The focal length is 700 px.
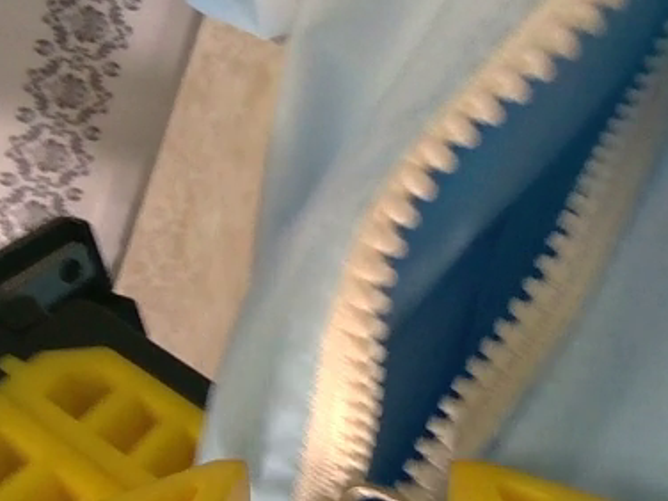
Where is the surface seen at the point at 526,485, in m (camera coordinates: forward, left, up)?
(0.082, -0.023, -0.028)

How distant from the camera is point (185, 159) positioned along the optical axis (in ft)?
1.656

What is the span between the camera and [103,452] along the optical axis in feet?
0.375

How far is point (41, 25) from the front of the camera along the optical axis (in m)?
0.569

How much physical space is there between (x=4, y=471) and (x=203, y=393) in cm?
3.4

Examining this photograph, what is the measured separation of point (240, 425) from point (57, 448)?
35 millimetres

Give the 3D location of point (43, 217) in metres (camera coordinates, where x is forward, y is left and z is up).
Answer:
(0.632, 0.262, 0.030)

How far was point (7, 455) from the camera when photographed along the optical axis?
0.114 metres

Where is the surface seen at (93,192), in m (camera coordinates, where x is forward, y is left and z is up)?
(0.641, 0.220, 0.053)

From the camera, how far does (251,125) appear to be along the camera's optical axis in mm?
408

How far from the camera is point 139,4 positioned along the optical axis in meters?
0.591

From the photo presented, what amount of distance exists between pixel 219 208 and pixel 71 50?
10.29 inches

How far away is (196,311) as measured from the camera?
1.395ft

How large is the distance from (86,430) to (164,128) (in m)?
0.556

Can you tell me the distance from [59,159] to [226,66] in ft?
0.759

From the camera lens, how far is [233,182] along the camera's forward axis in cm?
41.6

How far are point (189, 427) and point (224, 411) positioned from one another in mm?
21

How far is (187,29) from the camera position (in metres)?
0.614
